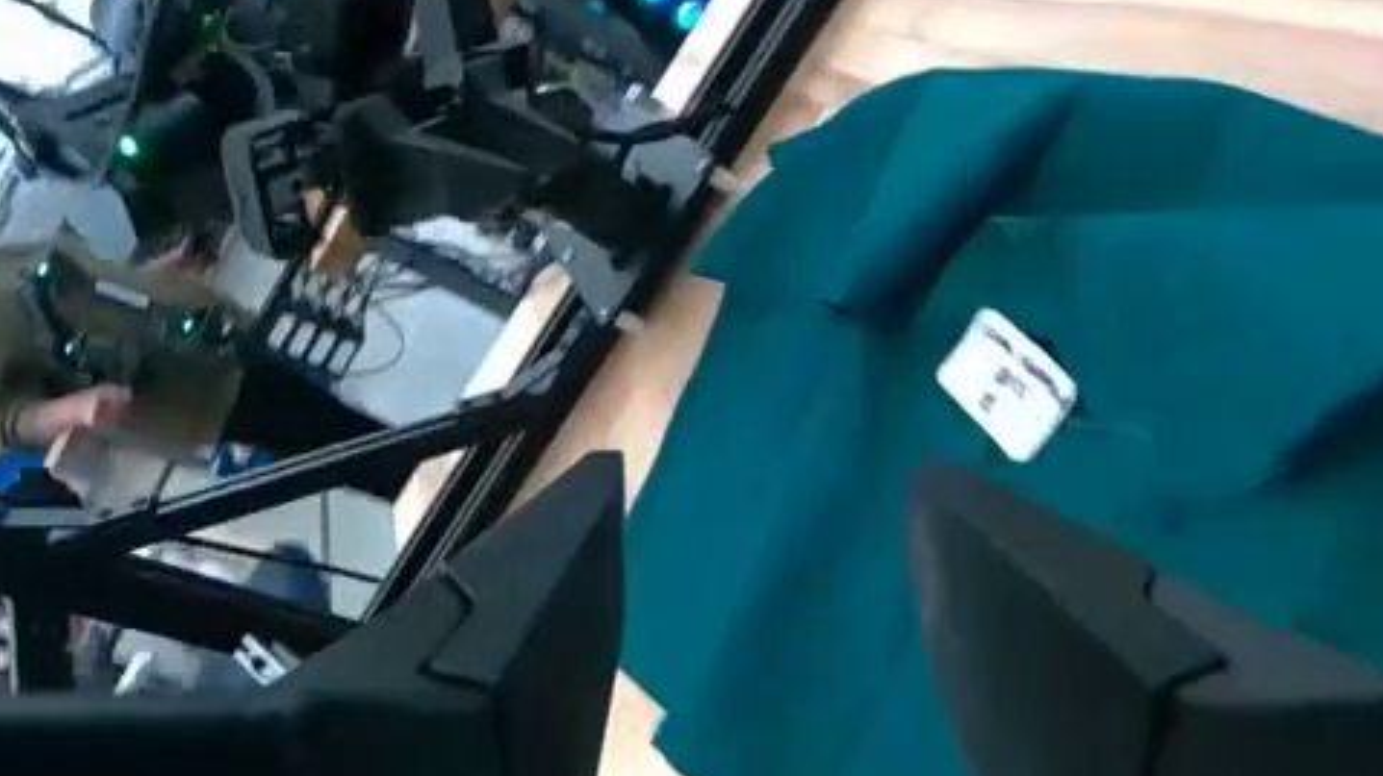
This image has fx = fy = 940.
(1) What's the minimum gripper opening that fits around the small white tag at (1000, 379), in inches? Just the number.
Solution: 1.3
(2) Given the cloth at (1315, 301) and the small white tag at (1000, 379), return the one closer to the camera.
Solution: cloth
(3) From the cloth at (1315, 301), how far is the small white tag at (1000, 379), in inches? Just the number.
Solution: 4.6
